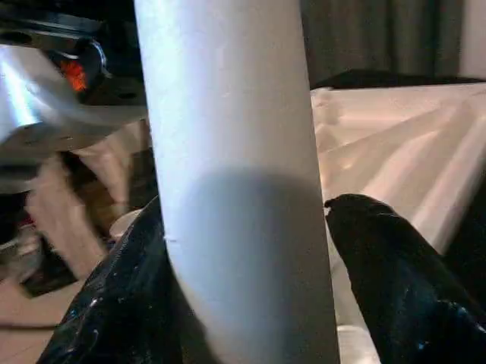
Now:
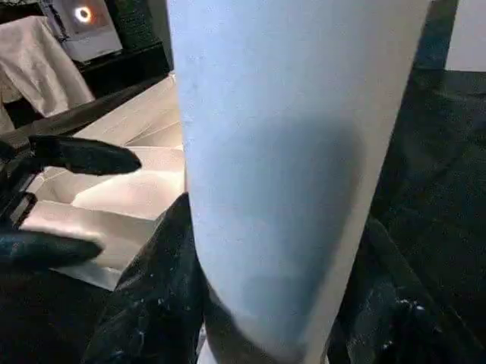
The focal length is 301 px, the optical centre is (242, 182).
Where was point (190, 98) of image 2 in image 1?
moved
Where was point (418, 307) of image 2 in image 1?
on the gripper
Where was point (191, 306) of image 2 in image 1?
on the gripper
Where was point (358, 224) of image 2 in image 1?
on the gripper
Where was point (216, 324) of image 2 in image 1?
on the gripper
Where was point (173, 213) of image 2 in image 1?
on the gripper
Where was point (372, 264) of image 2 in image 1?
on the gripper
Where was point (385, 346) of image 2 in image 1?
on the gripper
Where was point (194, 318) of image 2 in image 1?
on the gripper
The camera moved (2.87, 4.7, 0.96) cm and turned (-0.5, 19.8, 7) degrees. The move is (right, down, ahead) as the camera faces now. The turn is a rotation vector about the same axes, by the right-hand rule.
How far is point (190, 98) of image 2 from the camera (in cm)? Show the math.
Match in image 1: it moved, so can't triangulate
Depth ≈ 5.6 cm
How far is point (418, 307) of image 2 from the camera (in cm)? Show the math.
Match in image 1: it moves with the camera, so can't triangulate
Depth ≈ 6.0 cm
